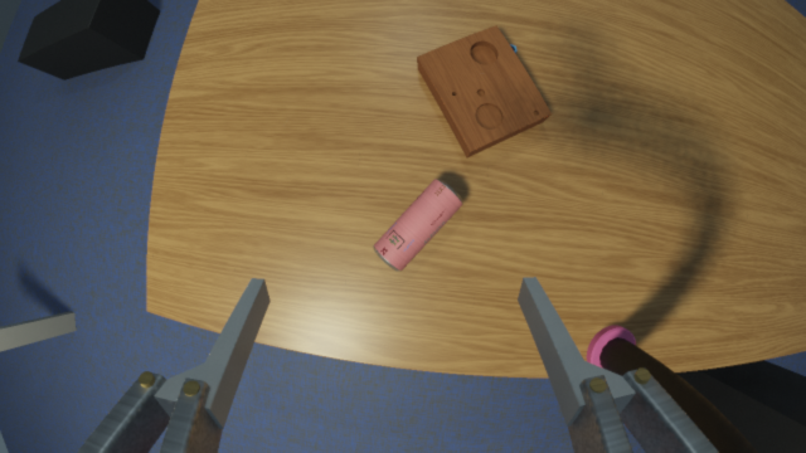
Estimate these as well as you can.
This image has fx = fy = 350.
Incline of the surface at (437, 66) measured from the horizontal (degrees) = 0 degrees
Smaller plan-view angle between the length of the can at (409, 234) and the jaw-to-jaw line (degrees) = 47 degrees
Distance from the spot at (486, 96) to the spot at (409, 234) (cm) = 22.4 cm
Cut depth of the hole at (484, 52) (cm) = 1.5 cm
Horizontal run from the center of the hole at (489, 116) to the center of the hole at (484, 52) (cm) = 10.2 cm
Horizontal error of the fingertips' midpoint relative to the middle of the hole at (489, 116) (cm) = 20.5 cm
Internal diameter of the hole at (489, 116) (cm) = 3.9 cm
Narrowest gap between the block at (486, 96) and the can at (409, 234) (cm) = 5.5 cm
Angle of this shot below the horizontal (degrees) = 86 degrees
